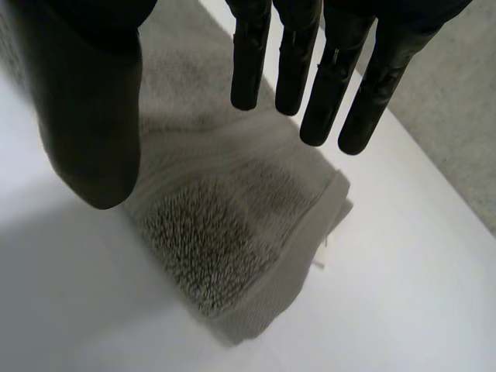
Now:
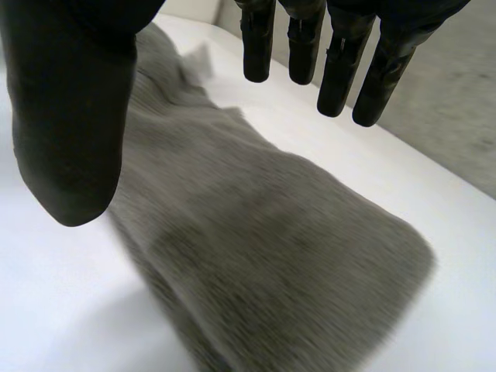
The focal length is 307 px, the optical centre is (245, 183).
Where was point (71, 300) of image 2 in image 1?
out of view
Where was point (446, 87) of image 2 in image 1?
out of view
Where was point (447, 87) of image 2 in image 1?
out of view
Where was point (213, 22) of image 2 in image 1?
out of view
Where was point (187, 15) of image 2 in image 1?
out of view
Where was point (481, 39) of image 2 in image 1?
out of view
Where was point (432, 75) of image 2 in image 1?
out of view
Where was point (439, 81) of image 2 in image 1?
out of view
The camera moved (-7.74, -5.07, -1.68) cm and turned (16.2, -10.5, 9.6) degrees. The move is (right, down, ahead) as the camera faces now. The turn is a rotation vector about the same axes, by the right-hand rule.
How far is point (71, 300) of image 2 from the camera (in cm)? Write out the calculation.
Match in image 1: out of view, so can't triangulate
Depth by eye ≈ 16.9 cm
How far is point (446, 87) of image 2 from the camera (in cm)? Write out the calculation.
Match in image 1: out of view, so can't triangulate
Depth by eye ≈ 58.1 cm
